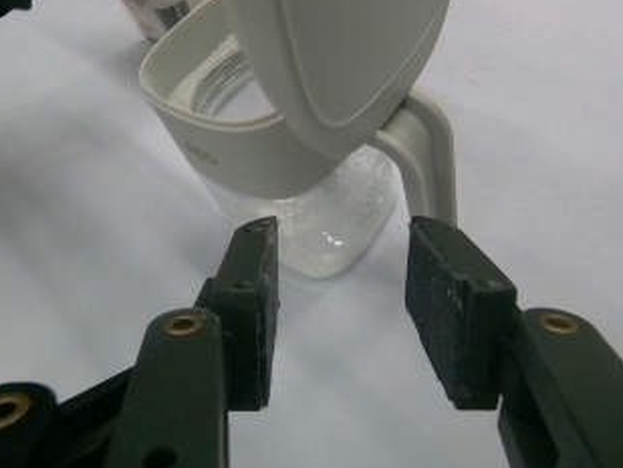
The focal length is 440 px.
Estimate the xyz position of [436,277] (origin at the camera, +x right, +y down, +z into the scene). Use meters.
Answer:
(0.025, 0.009, 0.089)

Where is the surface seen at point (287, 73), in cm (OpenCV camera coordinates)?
(-0.5, -3.2, 8.8)

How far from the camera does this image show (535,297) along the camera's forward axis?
0.18 metres

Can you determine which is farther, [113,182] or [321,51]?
[113,182]

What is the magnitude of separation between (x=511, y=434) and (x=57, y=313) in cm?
24.2

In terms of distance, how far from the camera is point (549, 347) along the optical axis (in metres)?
0.06

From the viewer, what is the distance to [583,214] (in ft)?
0.65

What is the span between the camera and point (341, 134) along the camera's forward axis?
112mm

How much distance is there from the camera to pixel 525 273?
0.622ft

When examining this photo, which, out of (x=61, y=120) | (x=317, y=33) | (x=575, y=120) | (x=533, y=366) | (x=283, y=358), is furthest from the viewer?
(x=61, y=120)

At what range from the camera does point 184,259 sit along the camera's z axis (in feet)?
0.78

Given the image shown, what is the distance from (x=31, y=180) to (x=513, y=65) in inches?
12.87

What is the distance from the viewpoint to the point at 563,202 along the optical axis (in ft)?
0.66

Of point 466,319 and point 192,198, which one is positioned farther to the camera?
point 192,198

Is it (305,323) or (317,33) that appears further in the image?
(305,323)

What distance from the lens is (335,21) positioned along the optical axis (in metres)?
0.09

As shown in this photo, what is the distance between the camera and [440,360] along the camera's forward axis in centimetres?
8.7

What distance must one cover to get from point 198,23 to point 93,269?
0.505 ft

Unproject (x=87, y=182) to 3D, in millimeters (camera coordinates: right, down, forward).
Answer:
(-150, -34, 291)

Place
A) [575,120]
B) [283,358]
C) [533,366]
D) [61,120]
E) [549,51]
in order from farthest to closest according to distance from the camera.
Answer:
[61,120]
[549,51]
[575,120]
[283,358]
[533,366]

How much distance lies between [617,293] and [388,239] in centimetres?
9.7

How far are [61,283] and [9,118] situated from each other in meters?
0.19

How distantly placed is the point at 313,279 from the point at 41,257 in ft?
0.57
